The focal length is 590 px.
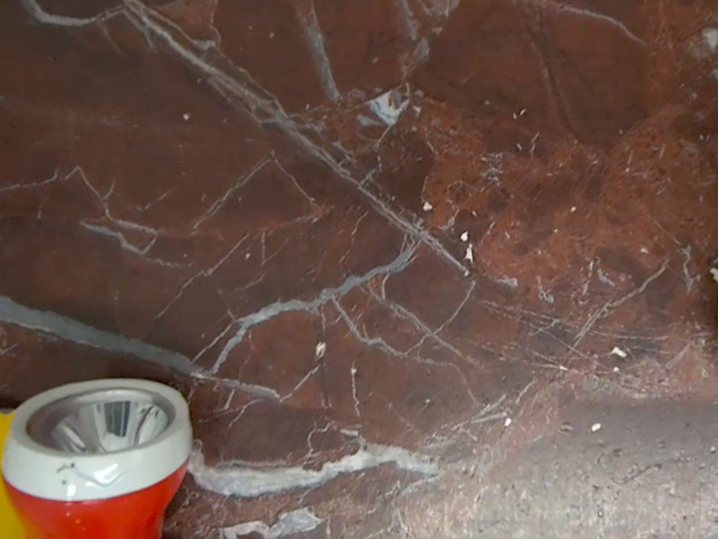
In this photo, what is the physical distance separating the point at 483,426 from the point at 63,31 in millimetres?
184

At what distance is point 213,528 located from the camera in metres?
0.222

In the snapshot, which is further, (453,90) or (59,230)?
(59,230)

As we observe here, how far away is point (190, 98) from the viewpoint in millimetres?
205

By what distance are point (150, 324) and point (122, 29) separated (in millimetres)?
91

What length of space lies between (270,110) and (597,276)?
4.73 inches

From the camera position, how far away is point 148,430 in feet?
0.639

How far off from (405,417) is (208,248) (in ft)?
0.279

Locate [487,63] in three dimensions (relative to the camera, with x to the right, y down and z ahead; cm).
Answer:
(4.3, -6.3, 18.7)

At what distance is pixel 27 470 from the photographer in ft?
0.576

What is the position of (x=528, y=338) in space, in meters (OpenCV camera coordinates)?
(0.059, 0.022, 0.196)

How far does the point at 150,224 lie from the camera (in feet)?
0.696

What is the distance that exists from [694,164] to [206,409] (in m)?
0.183

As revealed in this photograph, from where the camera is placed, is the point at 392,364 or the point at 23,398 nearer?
the point at 392,364

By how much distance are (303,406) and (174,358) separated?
4.6 cm

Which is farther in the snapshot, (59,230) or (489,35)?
(59,230)

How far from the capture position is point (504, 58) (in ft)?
0.611

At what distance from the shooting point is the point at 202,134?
20.6 cm

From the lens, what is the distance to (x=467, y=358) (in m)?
0.200

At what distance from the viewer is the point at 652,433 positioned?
0.631 ft

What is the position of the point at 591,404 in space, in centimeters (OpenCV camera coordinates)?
(8.1, 4.3, 19.5)
